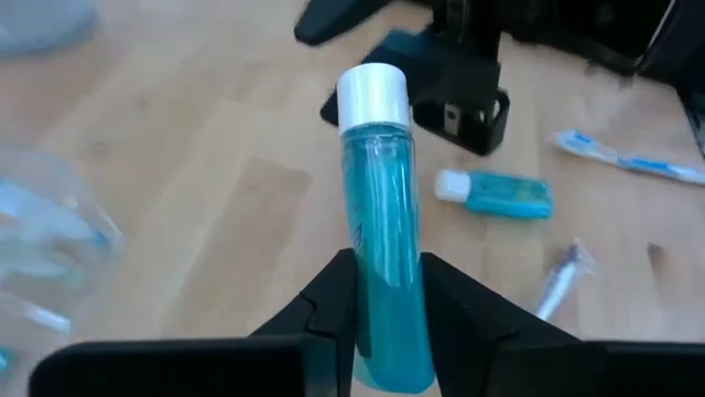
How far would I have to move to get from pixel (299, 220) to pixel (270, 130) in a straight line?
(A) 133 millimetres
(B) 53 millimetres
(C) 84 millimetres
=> (C) 84 millimetres
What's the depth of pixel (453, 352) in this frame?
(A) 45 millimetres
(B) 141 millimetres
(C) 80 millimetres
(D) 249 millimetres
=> (C) 80 millimetres
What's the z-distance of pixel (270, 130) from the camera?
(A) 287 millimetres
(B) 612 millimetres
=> (A) 287 millimetres
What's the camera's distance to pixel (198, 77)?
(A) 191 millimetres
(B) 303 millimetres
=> (B) 303 millimetres
